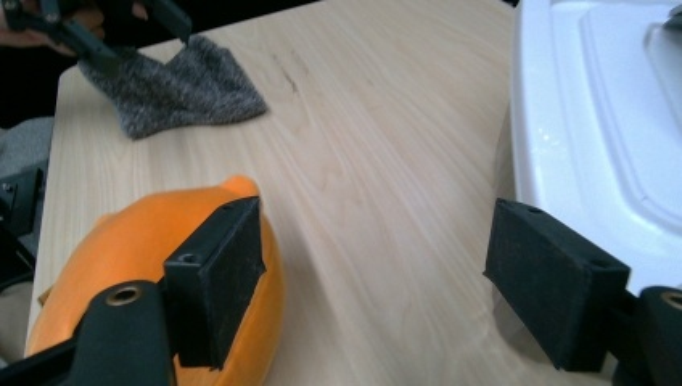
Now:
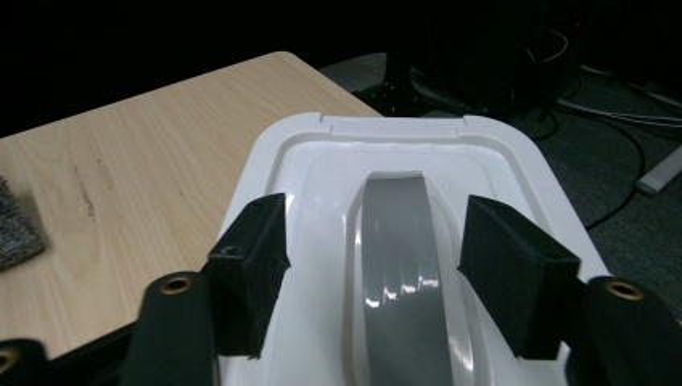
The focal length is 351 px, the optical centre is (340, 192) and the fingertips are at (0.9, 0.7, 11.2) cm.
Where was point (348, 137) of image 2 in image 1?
out of view
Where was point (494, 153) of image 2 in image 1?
out of view
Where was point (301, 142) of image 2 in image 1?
[561, 1]
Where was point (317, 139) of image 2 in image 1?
[577, 0]
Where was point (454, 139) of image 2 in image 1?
out of view
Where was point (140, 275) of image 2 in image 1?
[346, 138]
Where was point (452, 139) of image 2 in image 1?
out of view
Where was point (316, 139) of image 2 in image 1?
[575, 0]
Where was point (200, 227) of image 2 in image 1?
[391, 109]
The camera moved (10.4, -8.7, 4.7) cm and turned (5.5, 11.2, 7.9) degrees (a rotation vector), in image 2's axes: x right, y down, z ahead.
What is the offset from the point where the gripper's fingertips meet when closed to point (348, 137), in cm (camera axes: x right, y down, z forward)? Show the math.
In image 1: out of view, so can't triangulate
Depth by eye ≈ 21.3 cm
Right of the camera = (x - centre x) · depth / focal length = (348 - 340) · 21.3 / 351 = 0.5 cm
Down from the camera = (y - centre y) · depth / focal length = (137 - 192) · 21.3 / 351 = -3.3 cm
Offset = (right, down, depth) - fingertips = (0.5, -3.3, 21.3) - (0.9, 0.7, 11.2) = (-0.4, -4.0, 10.1) cm
Is that point where the fingertips would close? no
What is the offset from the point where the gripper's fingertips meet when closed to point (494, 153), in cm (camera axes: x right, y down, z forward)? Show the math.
In image 1: out of view, so can't triangulate
Depth by eye ≈ 22.3 cm
Right of the camera = (x - centre x) · depth / focal length = (494 - 340) · 22.3 / 351 = 9.8 cm
Down from the camera = (y - centre y) · depth / focal length = (153 - 192) · 22.3 / 351 = -2.5 cm
Offset = (right, down, depth) - fingertips = (9.8, -2.5, 22.3) - (0.9, 0.7, 11.2) = (8.9, -3.2, 11.1) cm
Is that point where the fingertips would close? no
